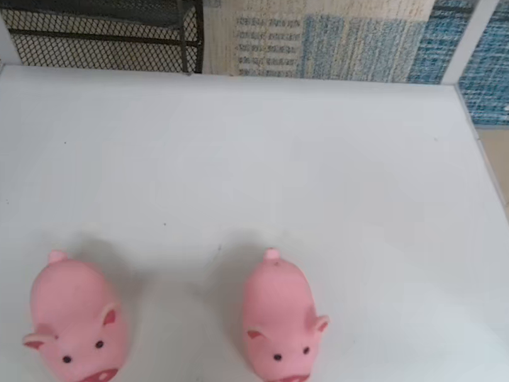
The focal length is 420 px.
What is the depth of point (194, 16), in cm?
38.8
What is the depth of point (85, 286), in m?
0.16
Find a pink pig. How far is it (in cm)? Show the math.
Pixel: (78, 338)
Opposite edges: (31, 297), (126, 352)
Size in the image = √((126 − 31)² + (352 − 297)²) = 110 px
True size ≈ 3.9 cm
Distance from the camera = focal length × true size ÷ size in the image = 420 × 3.9 ÷ 110 = 14.9 cm
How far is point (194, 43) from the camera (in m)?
0.41
